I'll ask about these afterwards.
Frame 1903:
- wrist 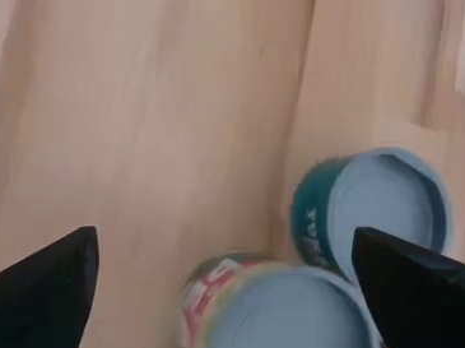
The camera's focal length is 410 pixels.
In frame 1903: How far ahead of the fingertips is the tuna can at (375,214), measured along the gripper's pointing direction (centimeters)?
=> 7.0 cm or so.
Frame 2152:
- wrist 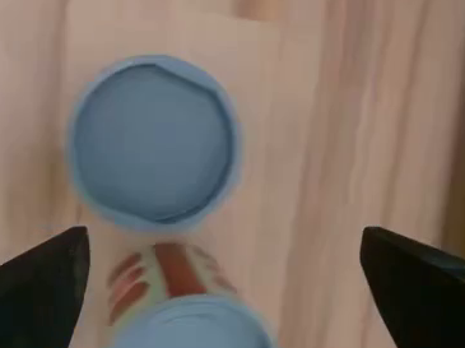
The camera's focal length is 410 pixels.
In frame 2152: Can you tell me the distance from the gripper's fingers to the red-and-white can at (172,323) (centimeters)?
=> 4.6 cm from the fingertips.
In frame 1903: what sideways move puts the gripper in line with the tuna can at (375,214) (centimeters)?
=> Should be 7.1 cm to the right.
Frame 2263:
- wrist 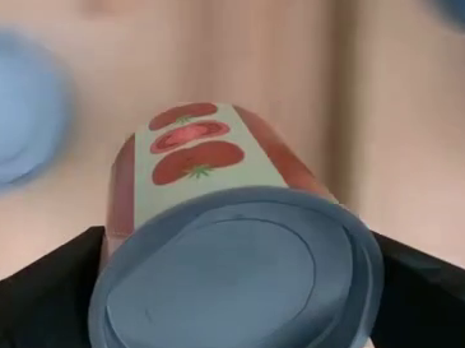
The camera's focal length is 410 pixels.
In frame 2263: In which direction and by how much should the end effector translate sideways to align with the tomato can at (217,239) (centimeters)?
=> 0.6 cm to the left.
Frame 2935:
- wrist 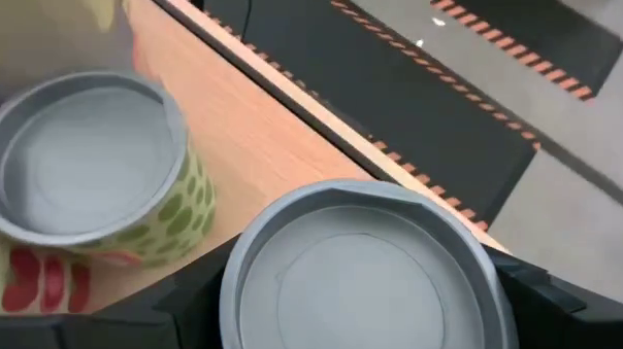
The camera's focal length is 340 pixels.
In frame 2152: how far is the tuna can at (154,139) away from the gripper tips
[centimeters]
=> 6.3 cm.
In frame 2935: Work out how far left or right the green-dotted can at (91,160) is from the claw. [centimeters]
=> 8.6 cm to the left, more or less.
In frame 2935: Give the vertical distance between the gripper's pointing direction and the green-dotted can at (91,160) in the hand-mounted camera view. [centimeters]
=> 2.6 cm up.
